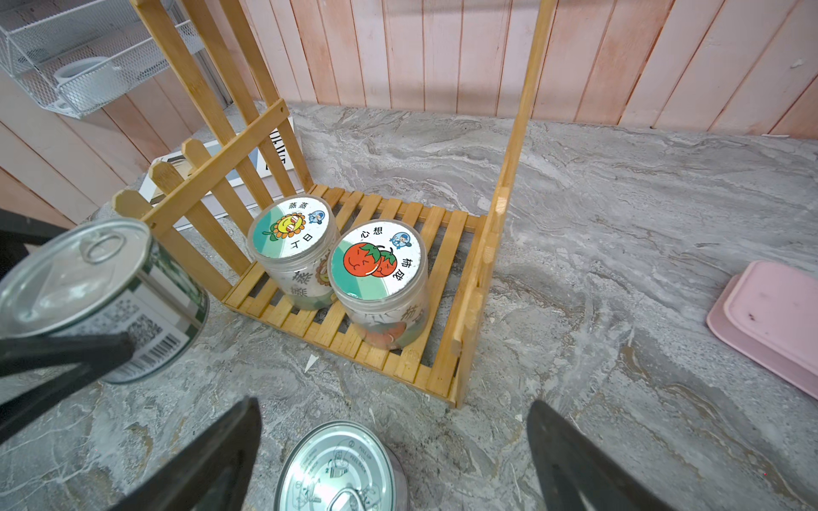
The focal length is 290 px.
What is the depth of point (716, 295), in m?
0.285
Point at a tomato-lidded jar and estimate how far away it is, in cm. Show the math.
Position in the image: (379, 263)
Opposite edges: (376, 219), (382, 348)
Span in pixels = √((382 − 376)² + (348 − 219)²) = 129 px
True span ≈ 11.2 cm
Depth = focal length × true span / span in pixels = 290 × 11.2 / 129 = 25.2 cm
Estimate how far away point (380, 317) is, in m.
0.234
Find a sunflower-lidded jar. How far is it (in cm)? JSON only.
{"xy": [294, 235], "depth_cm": 26.6}
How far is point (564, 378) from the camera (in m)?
0.262
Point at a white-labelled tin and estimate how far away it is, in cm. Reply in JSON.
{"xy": [100, 281], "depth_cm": 15.4}
